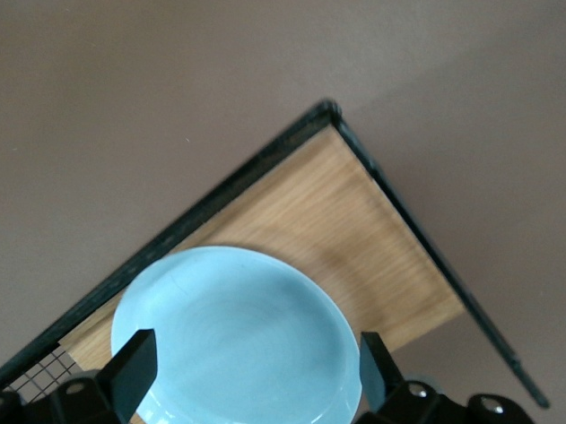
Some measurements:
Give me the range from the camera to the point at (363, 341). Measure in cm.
About 14 cm.
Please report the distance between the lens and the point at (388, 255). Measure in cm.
About 23 cm.
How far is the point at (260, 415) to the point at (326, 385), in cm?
About 6 cm.
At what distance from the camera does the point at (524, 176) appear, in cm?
About 35 cm.
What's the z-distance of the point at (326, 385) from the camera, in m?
About 0.23 m.
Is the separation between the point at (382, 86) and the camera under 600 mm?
Yes.
